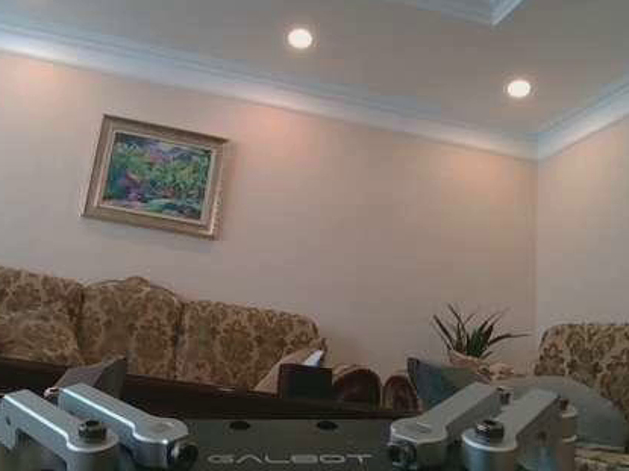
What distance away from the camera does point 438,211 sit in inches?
165.41

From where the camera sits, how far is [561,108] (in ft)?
13.830

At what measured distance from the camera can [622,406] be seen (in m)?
2.278

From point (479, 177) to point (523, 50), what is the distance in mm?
1029

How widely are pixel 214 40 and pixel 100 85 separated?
78.2 cm

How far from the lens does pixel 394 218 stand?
13.394 ft

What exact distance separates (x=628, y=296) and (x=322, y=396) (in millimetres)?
2564

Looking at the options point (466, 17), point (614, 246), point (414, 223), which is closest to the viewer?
point (466, 17)

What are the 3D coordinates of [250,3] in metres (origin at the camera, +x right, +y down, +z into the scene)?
(-0.358, -1.297, 3.298)

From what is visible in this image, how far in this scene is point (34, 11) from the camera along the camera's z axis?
347.2cm

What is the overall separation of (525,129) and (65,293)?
133.60 inches

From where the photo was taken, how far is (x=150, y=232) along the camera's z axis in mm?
3552

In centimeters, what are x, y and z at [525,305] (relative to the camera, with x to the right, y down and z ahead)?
(141.2, 47.4, 423.0)

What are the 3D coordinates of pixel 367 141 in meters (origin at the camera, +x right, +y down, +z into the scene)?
(0.353, -0.645, 4.163)

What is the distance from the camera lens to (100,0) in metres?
3.336

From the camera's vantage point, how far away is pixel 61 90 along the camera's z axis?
11.741ft

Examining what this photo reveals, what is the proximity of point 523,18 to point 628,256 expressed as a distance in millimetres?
1464

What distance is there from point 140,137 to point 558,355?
8.555 feet

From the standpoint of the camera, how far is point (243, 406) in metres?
1.354

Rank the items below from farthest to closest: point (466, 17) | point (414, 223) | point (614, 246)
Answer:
1. point (414, 223)
2. point (614, 246)
3. point (466, 17)

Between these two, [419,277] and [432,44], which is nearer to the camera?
[432,44]

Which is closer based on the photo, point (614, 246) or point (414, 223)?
point (614, 246)

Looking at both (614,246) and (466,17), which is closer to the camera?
(466,17)
